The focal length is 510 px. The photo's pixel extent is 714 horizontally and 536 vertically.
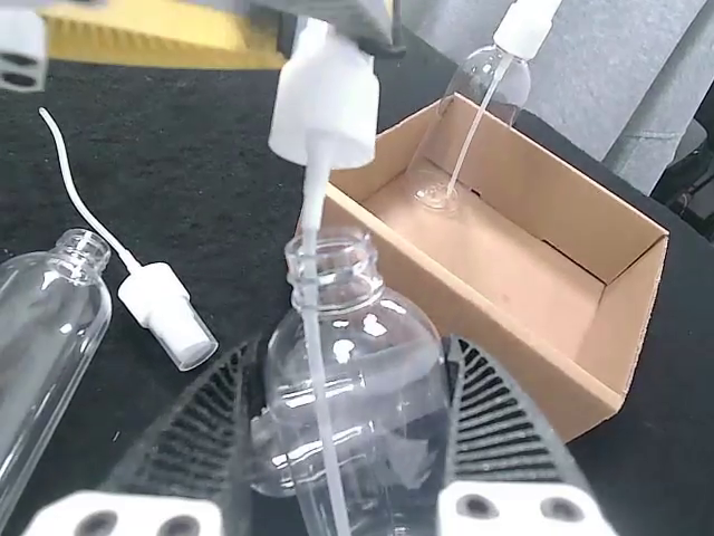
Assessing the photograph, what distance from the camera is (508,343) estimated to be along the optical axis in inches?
7.55

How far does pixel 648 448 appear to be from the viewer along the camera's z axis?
24.2 cm

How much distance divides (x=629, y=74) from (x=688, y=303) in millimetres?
367

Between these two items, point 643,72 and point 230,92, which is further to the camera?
point 643,72

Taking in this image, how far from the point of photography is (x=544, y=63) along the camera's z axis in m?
0.614

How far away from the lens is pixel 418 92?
1.296 ft

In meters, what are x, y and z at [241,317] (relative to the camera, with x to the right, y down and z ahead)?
(-0.049, 0.024, 0.226)

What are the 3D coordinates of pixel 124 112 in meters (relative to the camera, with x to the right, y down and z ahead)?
(-0.131, -0.087, 0.292)

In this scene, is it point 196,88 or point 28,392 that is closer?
point 28,392

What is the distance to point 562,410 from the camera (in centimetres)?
19.2

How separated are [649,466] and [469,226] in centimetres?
15.3

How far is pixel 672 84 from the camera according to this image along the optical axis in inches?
22.39

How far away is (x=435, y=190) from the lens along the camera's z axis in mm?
315

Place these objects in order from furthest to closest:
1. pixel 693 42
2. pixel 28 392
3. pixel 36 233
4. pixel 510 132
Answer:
pixel 693 42
pixel 510 132
pixel 36 233
pixel 28 392

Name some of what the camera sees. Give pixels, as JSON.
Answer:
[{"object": "bottle", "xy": [347, 390]}]

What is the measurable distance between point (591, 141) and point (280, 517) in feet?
1.972

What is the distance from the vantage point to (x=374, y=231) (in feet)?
0.665

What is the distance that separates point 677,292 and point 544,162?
128 mm
